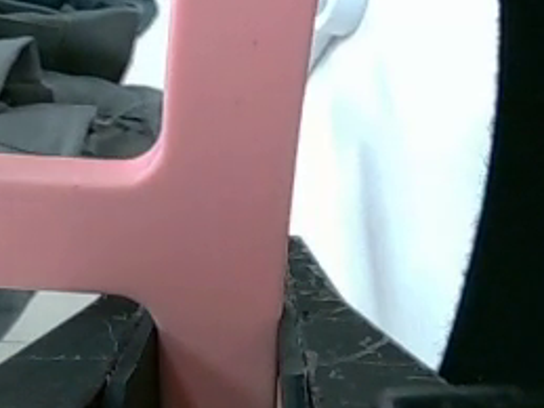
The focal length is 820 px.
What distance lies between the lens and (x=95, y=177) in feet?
0.308

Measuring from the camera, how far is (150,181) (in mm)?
93

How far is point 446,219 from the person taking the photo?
53.1cm

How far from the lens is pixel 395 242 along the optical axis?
577 millimetres

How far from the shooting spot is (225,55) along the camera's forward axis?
0.088 metres

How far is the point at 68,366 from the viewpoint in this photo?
0.285 feet

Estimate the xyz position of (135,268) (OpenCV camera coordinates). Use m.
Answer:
(-0.016, 0.007, 0.097)

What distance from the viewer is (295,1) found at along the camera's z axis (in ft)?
0.281

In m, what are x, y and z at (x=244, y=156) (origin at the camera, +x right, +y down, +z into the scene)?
(-0.003, -0.005, 0.092)

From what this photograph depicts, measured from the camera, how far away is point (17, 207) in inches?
3.69

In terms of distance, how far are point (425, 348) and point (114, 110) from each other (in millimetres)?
269

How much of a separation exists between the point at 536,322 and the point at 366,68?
1.704ft

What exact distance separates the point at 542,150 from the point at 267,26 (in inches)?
1.84

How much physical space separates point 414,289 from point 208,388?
1.536ft

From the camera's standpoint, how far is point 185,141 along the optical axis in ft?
0.299

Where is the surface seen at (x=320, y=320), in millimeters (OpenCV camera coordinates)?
(6, 14, 101)
